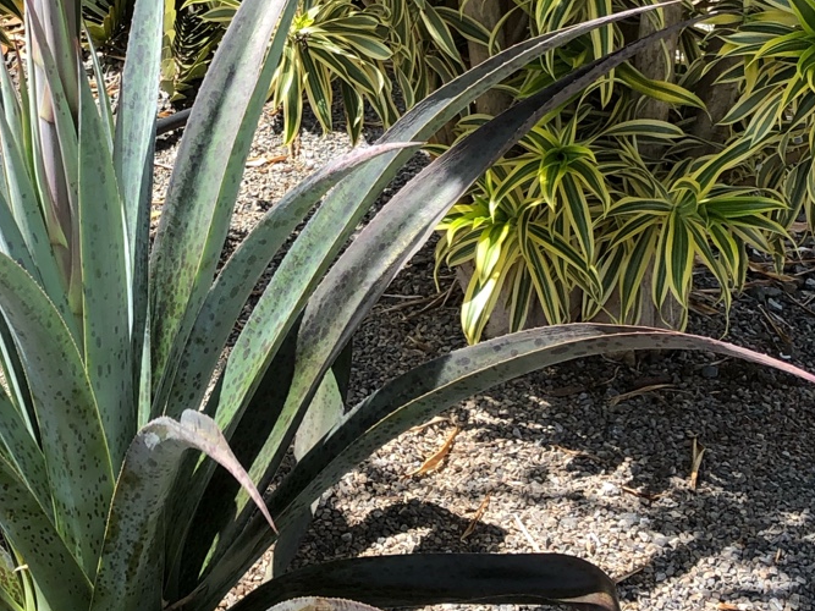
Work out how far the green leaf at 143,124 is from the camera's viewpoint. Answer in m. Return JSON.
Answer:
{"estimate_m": 2.485}
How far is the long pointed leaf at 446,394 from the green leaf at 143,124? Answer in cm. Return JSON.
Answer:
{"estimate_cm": 54.0}
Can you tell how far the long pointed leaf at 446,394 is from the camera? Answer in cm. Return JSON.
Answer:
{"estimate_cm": 232.0}
